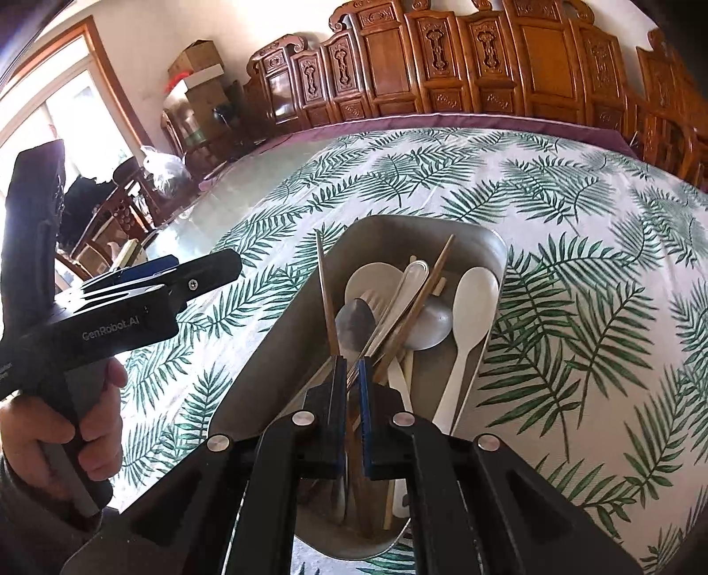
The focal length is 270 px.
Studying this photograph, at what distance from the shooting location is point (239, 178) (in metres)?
0.64

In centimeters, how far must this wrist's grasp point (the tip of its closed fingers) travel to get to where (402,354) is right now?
4.7

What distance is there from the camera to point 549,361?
145 millimetres

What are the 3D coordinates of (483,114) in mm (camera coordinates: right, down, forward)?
(501, -707, 779)

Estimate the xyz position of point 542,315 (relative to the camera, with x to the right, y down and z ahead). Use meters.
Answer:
(0.141, 0.013, 0.167)

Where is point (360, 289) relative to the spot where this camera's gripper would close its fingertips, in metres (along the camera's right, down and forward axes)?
(0.005, -0.043, 0.063)

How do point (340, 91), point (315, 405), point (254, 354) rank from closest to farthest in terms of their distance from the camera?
point (315, 405)
point (254, 354)
point (340, 91)

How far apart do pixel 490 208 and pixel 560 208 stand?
0.09m

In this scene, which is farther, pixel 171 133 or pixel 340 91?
pixel 171 133

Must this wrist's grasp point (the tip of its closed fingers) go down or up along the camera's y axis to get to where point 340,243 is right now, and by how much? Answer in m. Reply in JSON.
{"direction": "up", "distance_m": 0.078}

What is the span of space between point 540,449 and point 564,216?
0.23 metres

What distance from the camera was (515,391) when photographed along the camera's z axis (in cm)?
14.3

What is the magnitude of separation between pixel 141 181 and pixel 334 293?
129.8 centimetres

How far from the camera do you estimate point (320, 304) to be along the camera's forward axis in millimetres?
195

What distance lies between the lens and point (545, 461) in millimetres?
107

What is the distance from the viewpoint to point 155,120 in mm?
1274

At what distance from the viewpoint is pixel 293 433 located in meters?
0.07

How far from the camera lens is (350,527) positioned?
0.387ft

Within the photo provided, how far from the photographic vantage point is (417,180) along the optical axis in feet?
1.10

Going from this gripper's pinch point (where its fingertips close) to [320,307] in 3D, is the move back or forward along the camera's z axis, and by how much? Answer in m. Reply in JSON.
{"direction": "forward", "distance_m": 0.065}

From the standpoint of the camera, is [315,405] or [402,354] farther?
[402,354]

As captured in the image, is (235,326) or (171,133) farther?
(171,133)

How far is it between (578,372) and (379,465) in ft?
0.52

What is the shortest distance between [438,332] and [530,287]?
0.09 m

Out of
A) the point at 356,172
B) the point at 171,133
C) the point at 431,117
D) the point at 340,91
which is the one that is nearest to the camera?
the point at 356,172

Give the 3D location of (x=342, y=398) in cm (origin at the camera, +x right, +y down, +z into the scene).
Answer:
(-0.4, 3.5, 9.2)

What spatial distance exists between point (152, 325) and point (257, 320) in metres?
0.18
